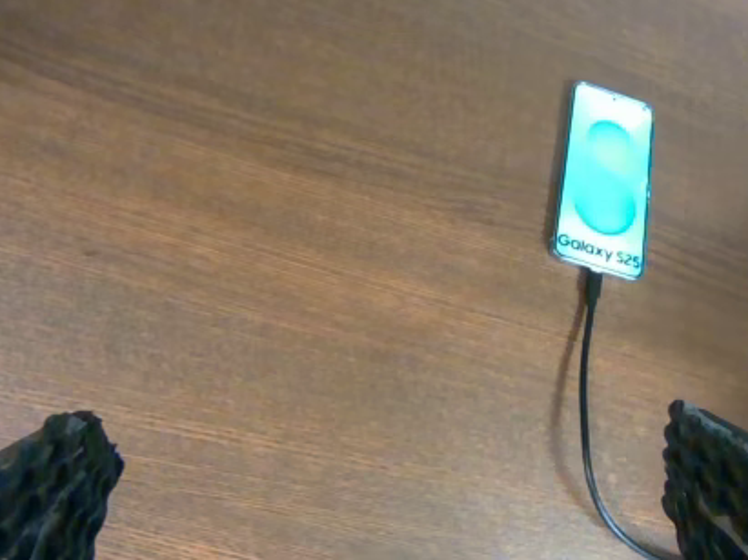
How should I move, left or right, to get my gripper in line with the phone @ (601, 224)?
The lateral correction needed for the phone @ (601, 224) is to the right.
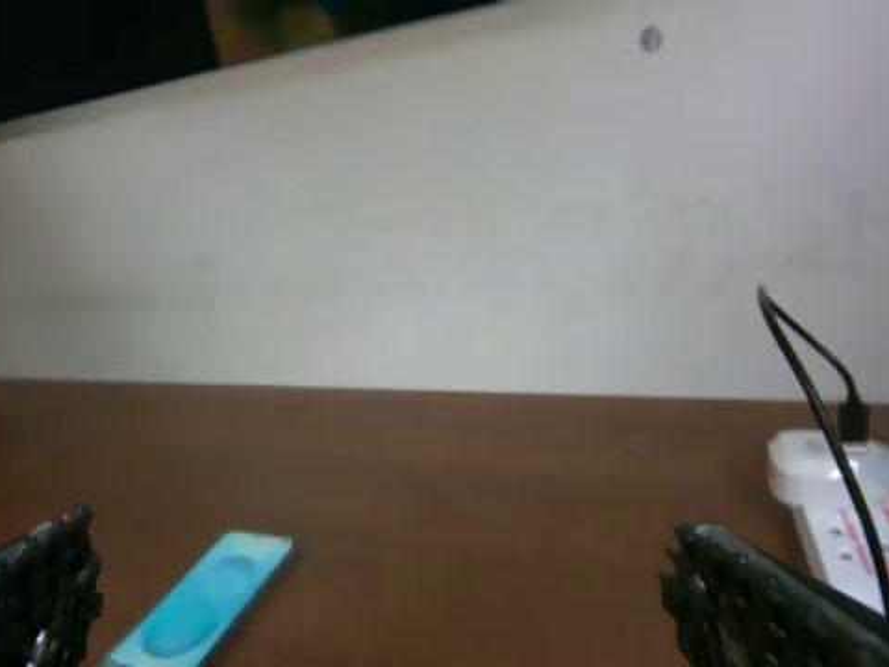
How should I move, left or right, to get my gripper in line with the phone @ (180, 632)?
The lateral correction needed for the phone @ (180, 632) is to the left.
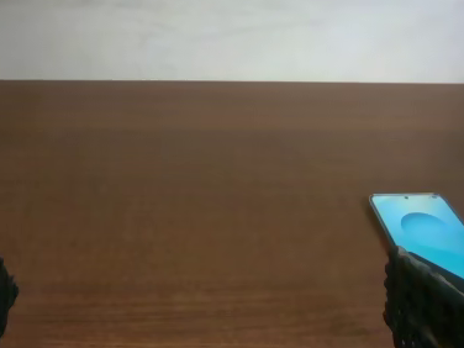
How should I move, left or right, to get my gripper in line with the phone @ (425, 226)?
The lateral correction needed for the phone @ (425, 226) is to the right.
